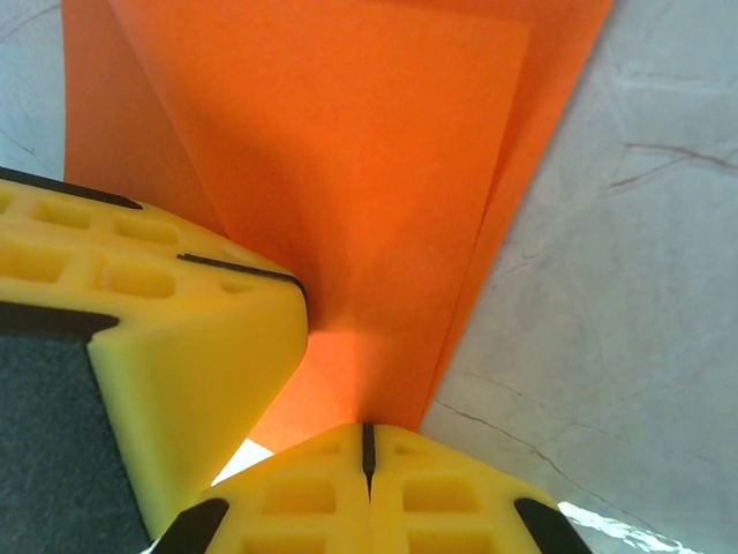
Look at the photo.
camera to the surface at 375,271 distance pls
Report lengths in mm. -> 76 mm.
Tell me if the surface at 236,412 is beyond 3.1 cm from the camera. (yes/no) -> Yes.
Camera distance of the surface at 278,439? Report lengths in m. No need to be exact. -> 0.10 m.
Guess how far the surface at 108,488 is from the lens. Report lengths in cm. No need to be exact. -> 6 cm.
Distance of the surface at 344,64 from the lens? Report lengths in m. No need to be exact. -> 0.07 m.
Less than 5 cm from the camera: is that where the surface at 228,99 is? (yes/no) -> No.
